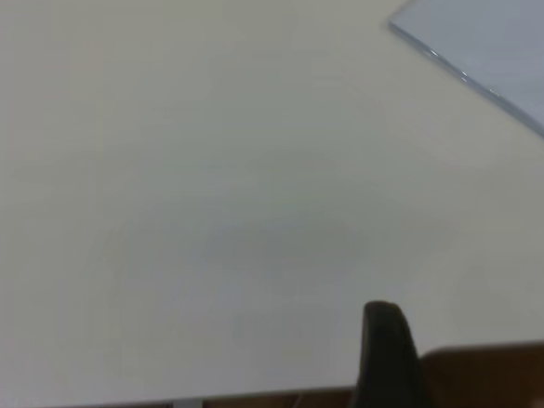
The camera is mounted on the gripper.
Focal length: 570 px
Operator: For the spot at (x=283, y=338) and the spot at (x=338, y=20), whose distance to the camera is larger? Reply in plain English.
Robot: The spot at (x=338, y=20) lies farther out.
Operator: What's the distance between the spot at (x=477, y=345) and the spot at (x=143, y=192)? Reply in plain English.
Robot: My estimate is 32.2 centimeters.
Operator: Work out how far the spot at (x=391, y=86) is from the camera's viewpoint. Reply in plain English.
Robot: About 57.6 centimeters from the camera.
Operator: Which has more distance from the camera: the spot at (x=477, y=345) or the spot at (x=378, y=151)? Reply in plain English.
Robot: I think the spot at (x=378, y=151).
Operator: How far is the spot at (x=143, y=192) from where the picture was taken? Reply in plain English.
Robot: Around 53.4 centimeters.
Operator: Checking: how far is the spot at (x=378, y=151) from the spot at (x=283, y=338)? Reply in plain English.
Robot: About 20.0 centimeters apart.
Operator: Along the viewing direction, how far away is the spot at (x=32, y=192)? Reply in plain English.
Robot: Depth: 53.7 centimeters.
